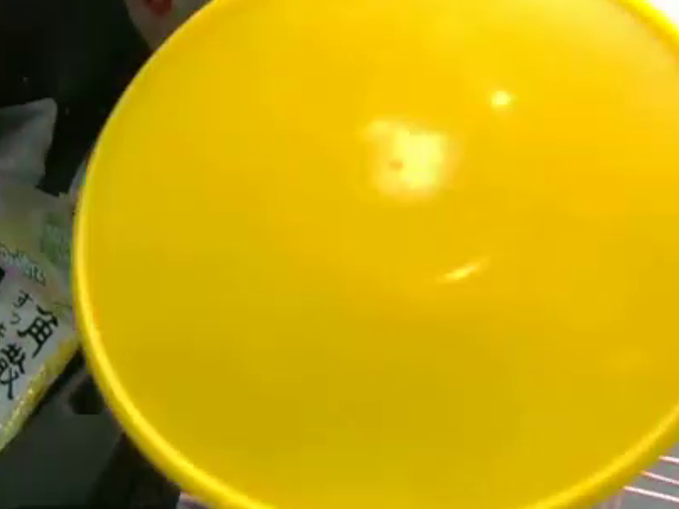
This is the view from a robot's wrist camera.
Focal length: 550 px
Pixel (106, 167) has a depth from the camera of 72 millimeters.
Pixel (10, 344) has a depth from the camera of 485 millimeters.
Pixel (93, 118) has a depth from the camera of 605 millimeters.
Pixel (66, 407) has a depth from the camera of 83 millimeters.
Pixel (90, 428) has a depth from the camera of 79 millimeters.
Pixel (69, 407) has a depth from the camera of 83 millimeters.
